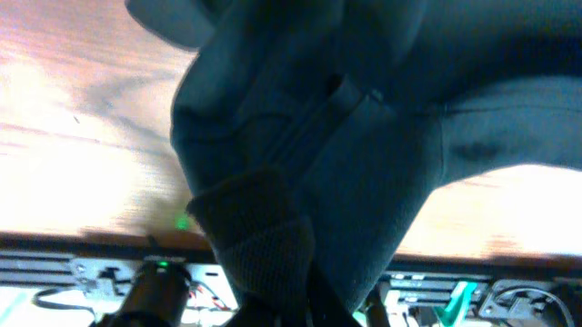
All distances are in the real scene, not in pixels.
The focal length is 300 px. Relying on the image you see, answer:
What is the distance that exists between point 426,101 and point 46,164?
0.38 metres

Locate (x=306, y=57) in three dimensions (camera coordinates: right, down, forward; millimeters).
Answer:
(11, -88, 243)

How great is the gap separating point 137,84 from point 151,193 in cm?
11.7

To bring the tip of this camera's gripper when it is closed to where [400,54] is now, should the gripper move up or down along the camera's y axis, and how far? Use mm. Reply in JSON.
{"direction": "up", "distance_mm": 129}

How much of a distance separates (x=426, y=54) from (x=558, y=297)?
1.181 feet

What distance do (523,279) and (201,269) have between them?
15.42 inches

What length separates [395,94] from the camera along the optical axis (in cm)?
26.4

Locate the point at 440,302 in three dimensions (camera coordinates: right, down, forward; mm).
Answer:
(192, 182, 382)

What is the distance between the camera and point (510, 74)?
251mm

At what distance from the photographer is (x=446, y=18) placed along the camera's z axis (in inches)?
9.71

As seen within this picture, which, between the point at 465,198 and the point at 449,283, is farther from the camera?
the point at 449,283

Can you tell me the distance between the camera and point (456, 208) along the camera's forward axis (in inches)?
13.43

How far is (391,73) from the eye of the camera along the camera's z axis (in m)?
0.26

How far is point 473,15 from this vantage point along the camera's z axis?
246 mm

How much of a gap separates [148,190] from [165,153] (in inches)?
1.98

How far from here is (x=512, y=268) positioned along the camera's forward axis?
37.8cm

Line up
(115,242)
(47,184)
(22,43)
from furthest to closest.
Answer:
1. (115,242)
2. (47,184)
3. (22,43)

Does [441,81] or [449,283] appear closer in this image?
[441,81]

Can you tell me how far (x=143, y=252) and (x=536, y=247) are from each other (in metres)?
0.48

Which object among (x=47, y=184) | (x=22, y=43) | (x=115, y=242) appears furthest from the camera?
(x=115, y=242)

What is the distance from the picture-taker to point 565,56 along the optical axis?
0.805 ft

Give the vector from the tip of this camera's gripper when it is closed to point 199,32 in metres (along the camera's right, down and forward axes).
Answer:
(-0.077, -0.143, 0.148)

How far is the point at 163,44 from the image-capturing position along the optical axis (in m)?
0.25

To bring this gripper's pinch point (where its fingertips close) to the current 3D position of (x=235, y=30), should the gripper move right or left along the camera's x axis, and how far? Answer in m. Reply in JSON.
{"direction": "left", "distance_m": 0.044}

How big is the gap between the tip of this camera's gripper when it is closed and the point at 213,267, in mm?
266

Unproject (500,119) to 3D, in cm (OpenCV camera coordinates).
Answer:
(18.4, -4.0, 26.0)

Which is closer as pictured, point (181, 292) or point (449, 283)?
point (181, 292)
